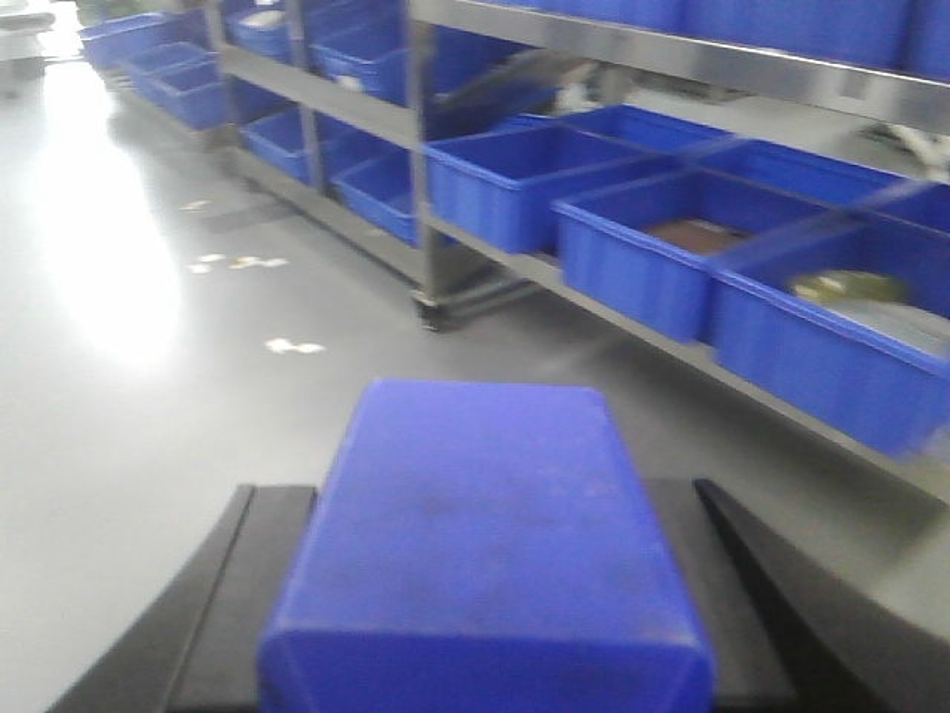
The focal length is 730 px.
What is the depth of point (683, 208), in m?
1.623
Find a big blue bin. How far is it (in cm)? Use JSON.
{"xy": [846, 30], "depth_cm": 101.2}
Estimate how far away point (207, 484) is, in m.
1.546
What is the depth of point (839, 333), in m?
1.011
